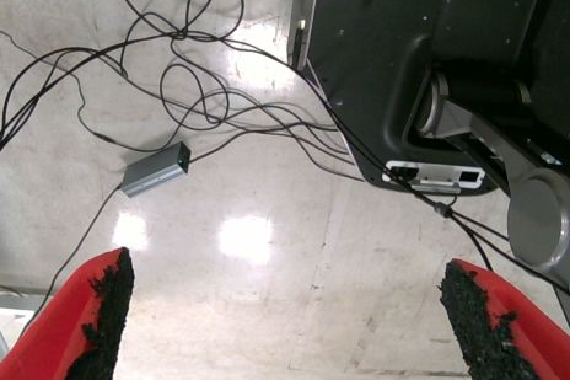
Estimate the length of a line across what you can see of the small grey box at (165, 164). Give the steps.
Actual size: about 21.0 cm
Edges: (123, 183), (189, 154)
Size in pixels = sqrt((189 - 123)^2 + (183 - 154)^2) = 72 px
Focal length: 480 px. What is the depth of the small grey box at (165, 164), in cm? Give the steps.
Distance from the camera = focal length * actual size / size in pixels = 480 * 21.0 / 72 = 140.0 cm
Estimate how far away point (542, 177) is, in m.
0.531
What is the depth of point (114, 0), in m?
1.121
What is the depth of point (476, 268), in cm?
9.1
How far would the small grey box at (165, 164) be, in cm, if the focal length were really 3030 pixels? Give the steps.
Distance from the camera = focal length * actual size / size in pixels = 3030 * 21.0 / 72 = 883.8 cm
